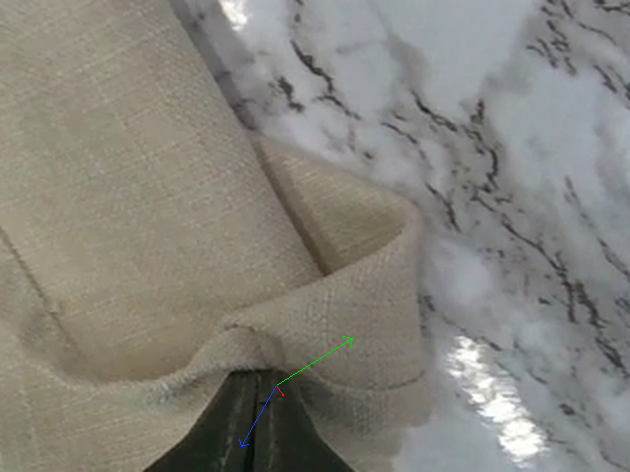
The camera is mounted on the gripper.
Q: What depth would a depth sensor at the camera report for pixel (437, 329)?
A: About 15.7 cm.
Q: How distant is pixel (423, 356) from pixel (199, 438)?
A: Around 6.4 cm, point to point.
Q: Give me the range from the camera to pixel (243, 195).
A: About 14.7 cm from the camera.
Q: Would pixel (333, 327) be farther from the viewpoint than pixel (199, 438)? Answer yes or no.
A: Yes
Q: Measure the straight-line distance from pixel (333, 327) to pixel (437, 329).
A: About 2.4 cm.
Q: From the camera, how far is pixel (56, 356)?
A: 16.6 cm or so.
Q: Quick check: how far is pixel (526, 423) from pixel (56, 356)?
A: ~9.7 cm
